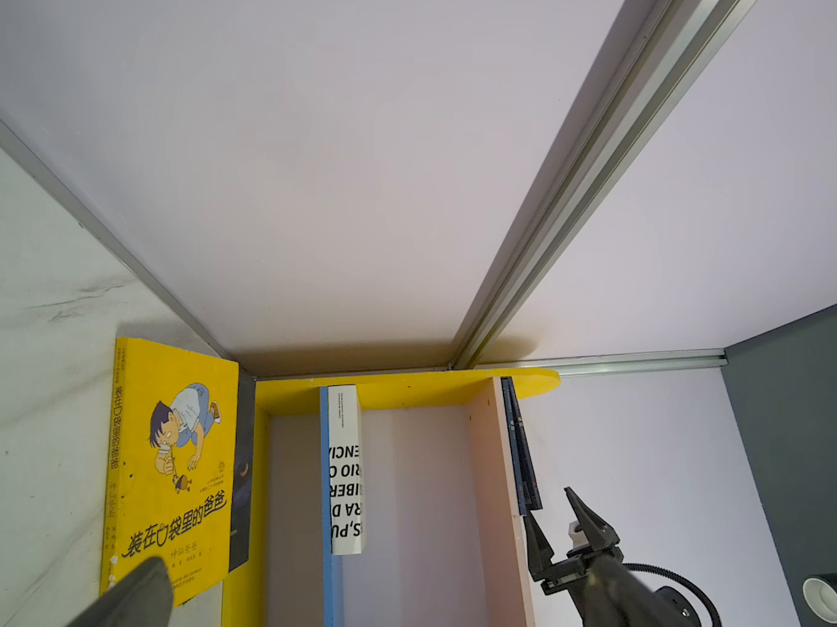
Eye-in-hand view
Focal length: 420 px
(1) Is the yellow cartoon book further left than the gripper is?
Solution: Yes
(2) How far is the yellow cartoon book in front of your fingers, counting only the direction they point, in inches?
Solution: 9.2
